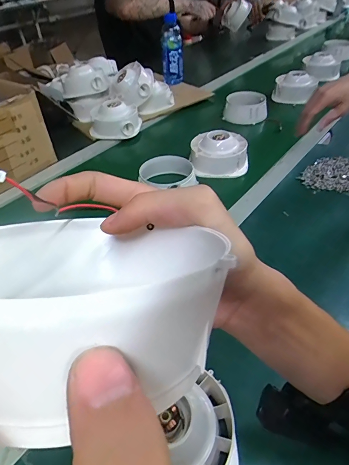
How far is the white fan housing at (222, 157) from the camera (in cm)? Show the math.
Endpoints: (189, 156), (247, 156)
Actual size ≈ 13.6 cm
Size in the image = 247 - 189 = 58 px
Focal length ≈ 320 px
Depth = focal length × actual size / size in the image = 320 × 13.6 / 58 = 75.0 cm
